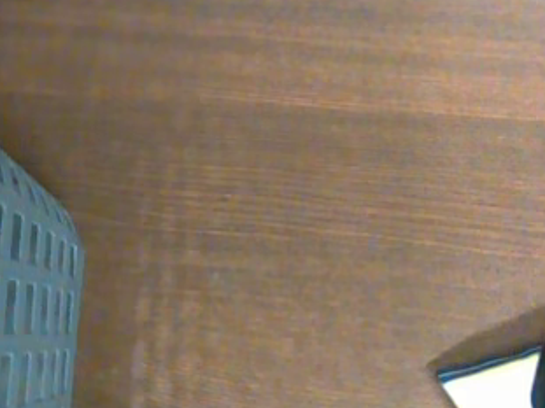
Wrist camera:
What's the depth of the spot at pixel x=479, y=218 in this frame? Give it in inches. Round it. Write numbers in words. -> Seventeen inches.
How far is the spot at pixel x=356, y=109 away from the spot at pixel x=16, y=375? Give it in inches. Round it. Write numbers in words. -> Twelve inches.
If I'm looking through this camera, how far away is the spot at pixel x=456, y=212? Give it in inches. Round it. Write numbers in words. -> Seventeen inches.
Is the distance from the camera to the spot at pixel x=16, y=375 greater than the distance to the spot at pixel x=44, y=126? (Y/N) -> N.
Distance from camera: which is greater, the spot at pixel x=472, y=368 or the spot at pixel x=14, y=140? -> The spot at pixel x=14, y=140.
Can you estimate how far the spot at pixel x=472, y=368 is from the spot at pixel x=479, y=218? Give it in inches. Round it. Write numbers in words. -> Four inches.
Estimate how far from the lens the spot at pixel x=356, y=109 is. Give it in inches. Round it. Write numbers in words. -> Eighteen inches.
